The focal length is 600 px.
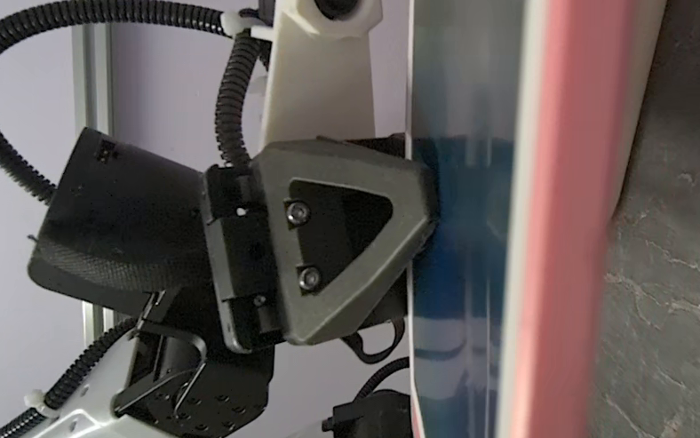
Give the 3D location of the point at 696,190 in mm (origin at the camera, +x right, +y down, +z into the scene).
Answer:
(172, -14, 268)

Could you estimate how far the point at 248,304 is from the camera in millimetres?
217

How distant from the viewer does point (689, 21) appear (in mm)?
277

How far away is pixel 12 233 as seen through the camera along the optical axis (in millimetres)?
721

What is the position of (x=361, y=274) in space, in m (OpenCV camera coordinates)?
(0.005, 0.015, 0.181)

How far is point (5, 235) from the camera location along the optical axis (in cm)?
72.1

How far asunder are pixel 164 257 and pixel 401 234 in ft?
0.413

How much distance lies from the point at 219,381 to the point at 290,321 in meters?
0.100

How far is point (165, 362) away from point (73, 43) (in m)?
0.469

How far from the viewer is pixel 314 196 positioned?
0.632ft

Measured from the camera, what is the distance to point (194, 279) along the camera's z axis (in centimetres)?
26.7

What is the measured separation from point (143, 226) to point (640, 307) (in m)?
0.253

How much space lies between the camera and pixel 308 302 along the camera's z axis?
0.192 meters

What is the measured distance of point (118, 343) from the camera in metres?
0.303

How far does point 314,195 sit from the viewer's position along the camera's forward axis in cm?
19.3

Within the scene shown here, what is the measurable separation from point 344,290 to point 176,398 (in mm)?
145

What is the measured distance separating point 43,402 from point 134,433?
61 mm

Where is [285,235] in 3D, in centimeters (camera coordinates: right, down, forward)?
(-1.7, 0.5, 19.5)
